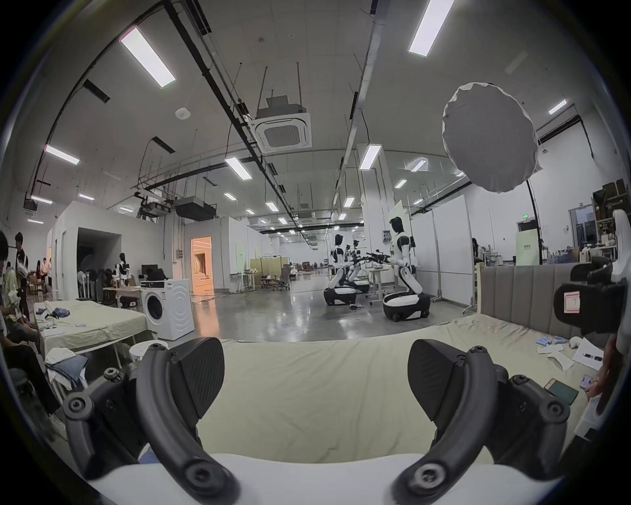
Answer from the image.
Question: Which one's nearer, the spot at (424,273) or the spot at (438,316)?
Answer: the spot at (438,316)

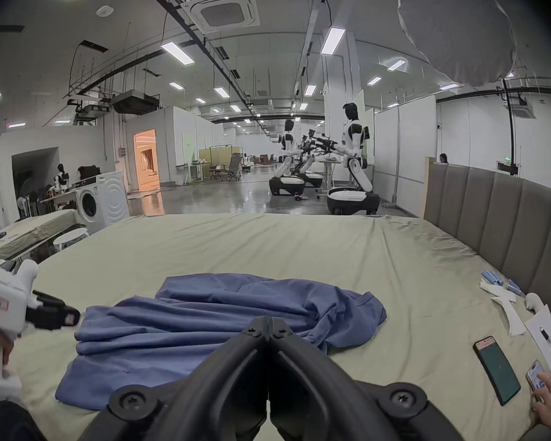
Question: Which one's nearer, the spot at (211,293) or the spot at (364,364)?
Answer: the spot at (364,364)

